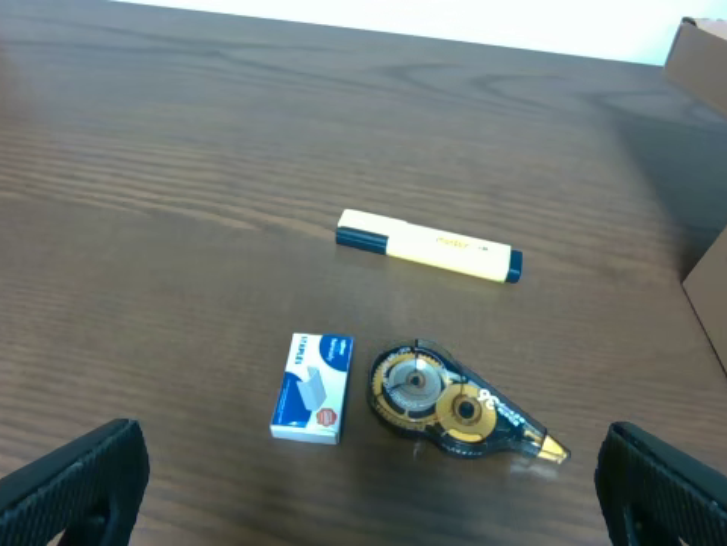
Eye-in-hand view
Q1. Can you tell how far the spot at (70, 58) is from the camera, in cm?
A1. 47.2

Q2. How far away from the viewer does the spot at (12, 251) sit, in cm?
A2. 29.8

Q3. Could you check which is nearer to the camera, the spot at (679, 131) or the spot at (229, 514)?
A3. spot at (229, 514)

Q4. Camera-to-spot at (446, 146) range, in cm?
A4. 40.3

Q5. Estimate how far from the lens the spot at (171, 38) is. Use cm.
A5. 51.5

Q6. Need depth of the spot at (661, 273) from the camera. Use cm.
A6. 31.6

